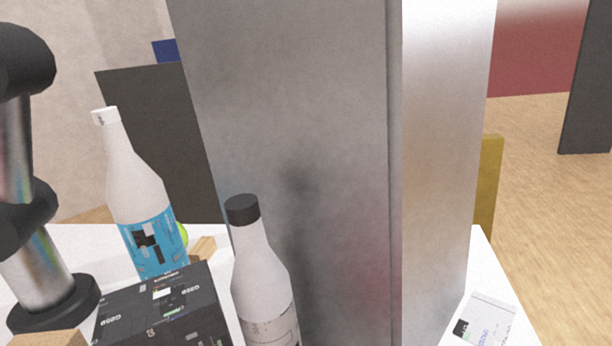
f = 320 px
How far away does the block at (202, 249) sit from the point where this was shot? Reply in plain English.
The block at (202, 249) sits about 22.3 in away.
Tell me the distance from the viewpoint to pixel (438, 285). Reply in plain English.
About 13.0 in.
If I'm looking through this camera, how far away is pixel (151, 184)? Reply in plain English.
I'd say 17.4 in.
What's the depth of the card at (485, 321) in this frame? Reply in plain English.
It's about 15.8 in away.
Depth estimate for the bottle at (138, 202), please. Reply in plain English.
16.9 in, roughly.
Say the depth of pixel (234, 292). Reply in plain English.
It's 11.9 in away.
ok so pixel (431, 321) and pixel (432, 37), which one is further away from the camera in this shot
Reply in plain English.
Pixel (431, 321) sits farther back.
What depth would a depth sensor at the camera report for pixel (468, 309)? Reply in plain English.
Around 16.6 in.
